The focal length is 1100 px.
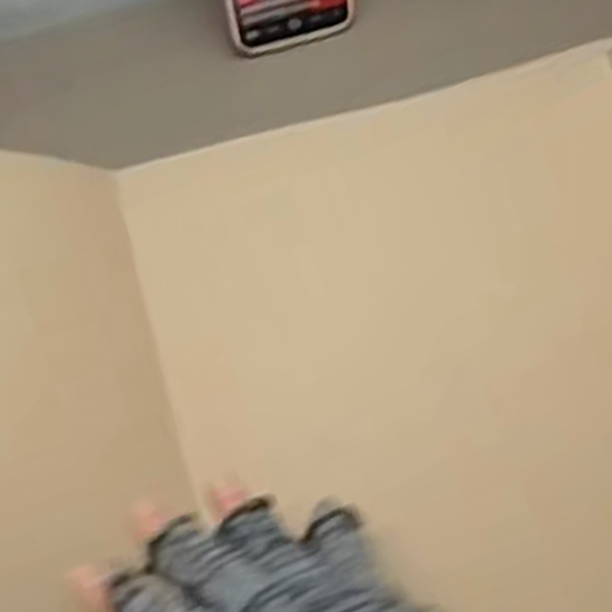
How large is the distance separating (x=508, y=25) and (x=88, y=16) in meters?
0.411

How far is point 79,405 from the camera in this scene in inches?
20.05

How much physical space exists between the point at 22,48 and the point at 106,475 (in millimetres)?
332

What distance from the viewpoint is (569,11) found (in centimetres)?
94.8

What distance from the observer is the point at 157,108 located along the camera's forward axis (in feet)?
2.489

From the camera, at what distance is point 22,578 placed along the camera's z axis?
471mm

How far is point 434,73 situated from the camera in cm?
99.3

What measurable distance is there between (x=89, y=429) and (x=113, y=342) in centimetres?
4.4

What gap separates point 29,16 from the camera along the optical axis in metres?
0.700

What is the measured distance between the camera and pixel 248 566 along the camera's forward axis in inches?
16.89

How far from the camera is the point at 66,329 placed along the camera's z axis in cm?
51.8

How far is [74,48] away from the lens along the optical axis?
28.46 inches

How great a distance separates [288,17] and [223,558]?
1.236ft

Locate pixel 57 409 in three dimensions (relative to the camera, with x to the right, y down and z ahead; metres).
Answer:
(-0.112, 0.047, 0.504)

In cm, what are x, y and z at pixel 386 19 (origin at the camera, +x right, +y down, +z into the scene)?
(7.2, -25.4, 96.8)

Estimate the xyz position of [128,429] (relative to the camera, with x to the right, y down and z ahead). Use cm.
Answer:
(-8.3, 5.7, 51.7)
